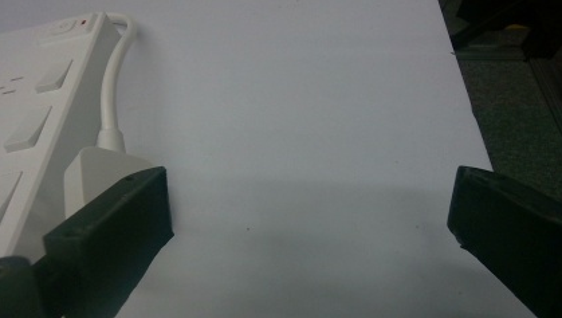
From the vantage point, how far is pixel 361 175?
0.136 metres

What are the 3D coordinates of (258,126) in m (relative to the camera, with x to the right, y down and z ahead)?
(-0.013, -0.018, 0.163)

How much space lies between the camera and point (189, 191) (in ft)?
0.475

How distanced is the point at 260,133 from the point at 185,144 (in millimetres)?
43

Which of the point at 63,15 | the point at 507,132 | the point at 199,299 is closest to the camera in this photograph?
the point at 199,299

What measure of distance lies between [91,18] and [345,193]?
0.741 feet

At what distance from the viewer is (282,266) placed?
117 millimetres

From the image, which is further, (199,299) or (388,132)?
(388,132)

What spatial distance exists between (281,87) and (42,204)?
134 millimetres

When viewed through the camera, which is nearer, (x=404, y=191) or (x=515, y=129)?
(x=404, y=191)

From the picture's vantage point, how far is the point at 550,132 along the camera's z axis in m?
1.119

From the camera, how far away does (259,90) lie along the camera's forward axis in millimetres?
181

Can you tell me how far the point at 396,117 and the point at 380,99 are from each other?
1.5 cm

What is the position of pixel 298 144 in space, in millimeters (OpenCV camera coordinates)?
(9, -8, 152)

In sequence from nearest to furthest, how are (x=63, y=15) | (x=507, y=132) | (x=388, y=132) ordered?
(x=388, y=132) → (x=63, y=15) → (x=507, y=132)

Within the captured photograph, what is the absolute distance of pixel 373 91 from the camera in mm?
166

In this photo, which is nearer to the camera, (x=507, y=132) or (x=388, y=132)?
(x=388, y=132)

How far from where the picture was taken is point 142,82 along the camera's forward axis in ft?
0.677

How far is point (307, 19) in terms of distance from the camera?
22.2cm

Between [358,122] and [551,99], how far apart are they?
1.530 metres

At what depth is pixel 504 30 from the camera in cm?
148.9

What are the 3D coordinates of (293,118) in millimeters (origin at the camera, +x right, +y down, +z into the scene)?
(7, -23, 163)

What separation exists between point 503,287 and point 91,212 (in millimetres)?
129
